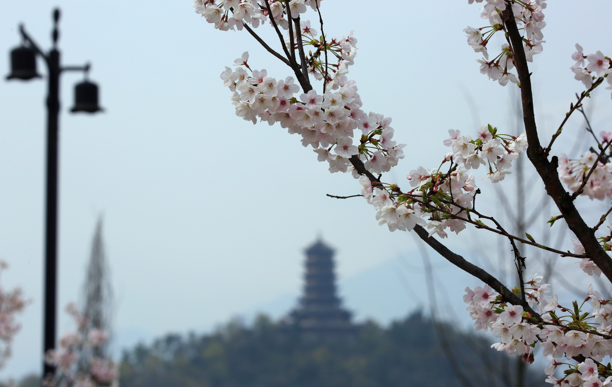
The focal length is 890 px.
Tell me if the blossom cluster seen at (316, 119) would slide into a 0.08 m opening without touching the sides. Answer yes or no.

No

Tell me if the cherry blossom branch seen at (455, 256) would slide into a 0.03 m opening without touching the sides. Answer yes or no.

Yes

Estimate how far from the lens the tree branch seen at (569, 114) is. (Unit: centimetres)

The depth of the tree branch seen at (569, 114) is 123.4 cm.

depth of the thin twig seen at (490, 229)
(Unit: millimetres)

Along the camera's viewing axis, the thin twig seen at (490, 229) is 1179 mm out.

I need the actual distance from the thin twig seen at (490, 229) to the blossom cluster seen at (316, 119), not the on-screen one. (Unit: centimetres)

The distance separating the thin twig seen at (490, 229) and the blossom cluster seen at (316, 119) is roughly 27.7 cm.

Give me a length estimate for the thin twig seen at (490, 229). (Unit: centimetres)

Based on the photo, the length of the thin twig seen at (490, 229) is estimated at 25.8 cm.

